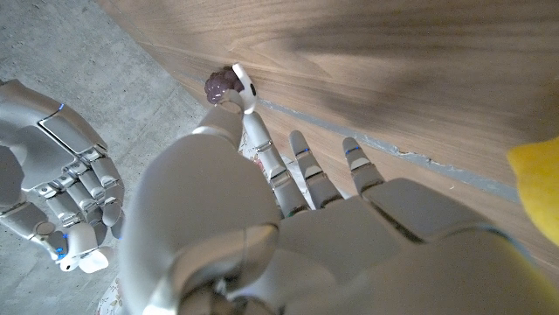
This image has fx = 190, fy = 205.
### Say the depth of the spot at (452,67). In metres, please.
0.101 m

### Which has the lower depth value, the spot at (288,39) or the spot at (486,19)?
The spot at (486,19)

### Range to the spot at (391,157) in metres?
0.210 m

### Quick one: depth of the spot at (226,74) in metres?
0.289 m

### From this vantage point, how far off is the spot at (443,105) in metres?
0.123 m

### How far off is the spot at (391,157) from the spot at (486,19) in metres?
0.146 m

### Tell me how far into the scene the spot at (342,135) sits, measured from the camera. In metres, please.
0.245 m

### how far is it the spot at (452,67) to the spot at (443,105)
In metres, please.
0.028 m

